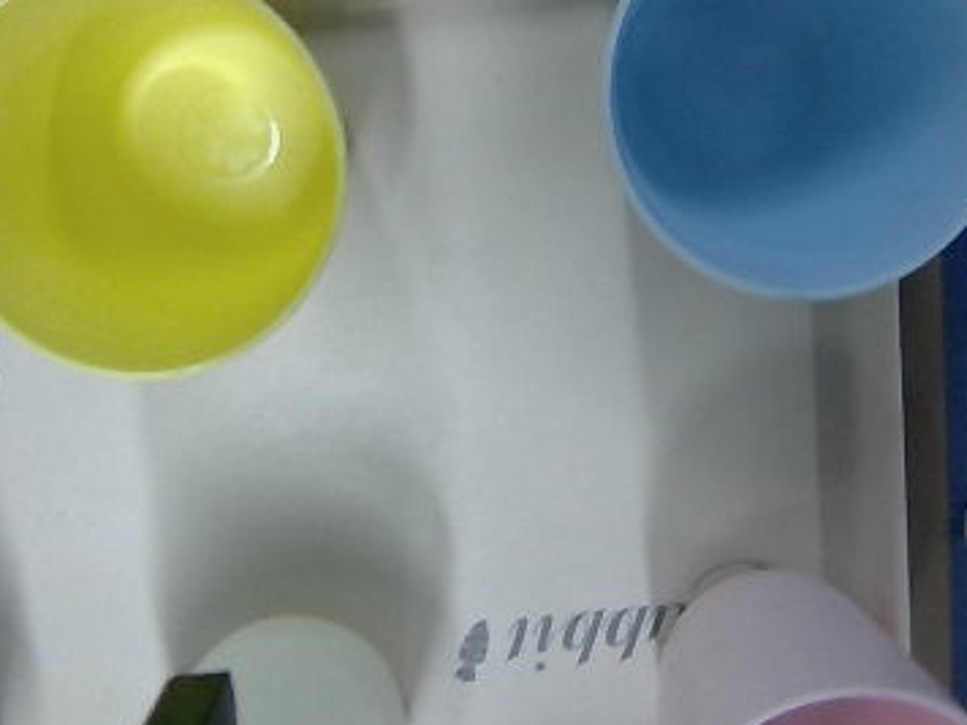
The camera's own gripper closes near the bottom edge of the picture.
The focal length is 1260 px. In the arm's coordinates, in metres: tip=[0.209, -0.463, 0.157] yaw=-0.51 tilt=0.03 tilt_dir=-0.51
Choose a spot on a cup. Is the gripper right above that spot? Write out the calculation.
Cup: pixel (813, 61)
Going straight down, the gripper lands at: (552, 398)
Offset right in the picture ≈ 0.066 m
Offset up in the picture ≈ 0.084 m
Picture right, in the arm's axes = (cos(yaw), sin(yaw)) = (cos(-0.51), sin(-0.51)) = (0.873, -0.488)
Picture up, in the arm's axes = (-sin(yaw), cos(yaw)) = (0.488, 0.873)
Move = offset right × picture right + offset up × picture up = 0.066 × (0.873, -0.488) + 0.084 × (0.488, 0.873) = (0.099, 0.041) m
Target = tip + move = (0.209, -0.463) + (0.099, 0.041) = (0.308, -0.422) m
Distance to move = √(0.099² + 0.041²) = 0.107 m
Lined up (within 0.02 m)? 0.107 ≥ 0.02, so no
